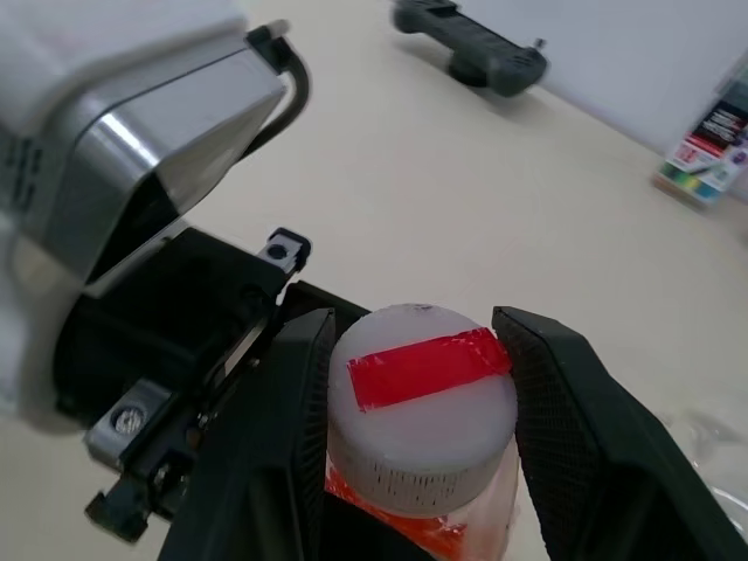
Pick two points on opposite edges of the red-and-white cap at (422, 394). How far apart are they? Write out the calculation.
Real size ≈ 4.2 cm
Endpoints: (422, 305), (422, 517)
Apparent size = 517 − 305 = 212 px
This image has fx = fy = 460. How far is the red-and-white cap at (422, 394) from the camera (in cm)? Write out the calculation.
Depth = focal length × real size / apparent size = 460 × 4.2 / 212 = 9.1 cm
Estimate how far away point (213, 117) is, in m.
0.079
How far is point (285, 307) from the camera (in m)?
0.142
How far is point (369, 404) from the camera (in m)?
0.084
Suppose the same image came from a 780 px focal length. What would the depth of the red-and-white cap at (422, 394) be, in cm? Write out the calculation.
Depth = focal length × real size / apparent size = 780 × 4.2 / 212 = 15.5 cm
